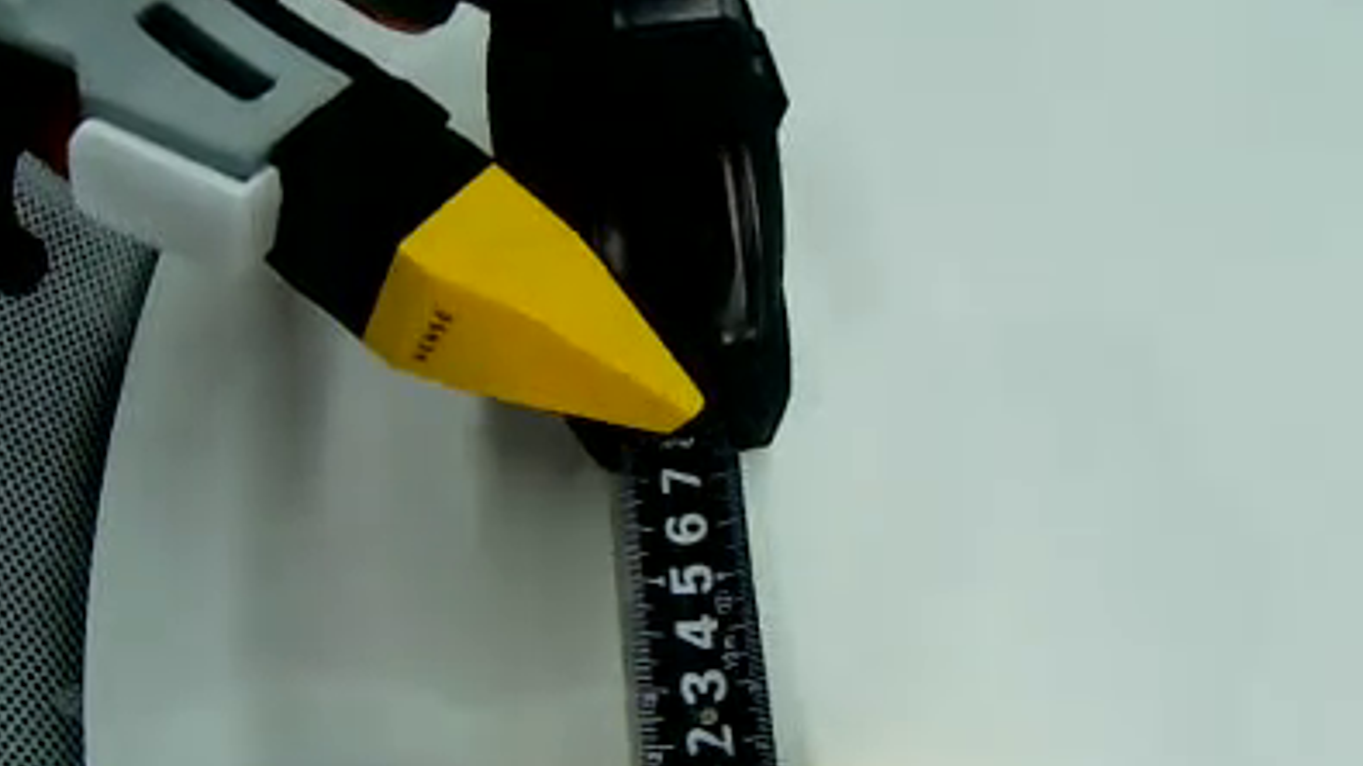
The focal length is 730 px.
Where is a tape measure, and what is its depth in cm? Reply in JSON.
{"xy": [698, 691], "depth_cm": 11.8}
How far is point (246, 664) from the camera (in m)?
0.14
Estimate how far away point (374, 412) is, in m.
0.16
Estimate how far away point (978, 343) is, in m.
0.16
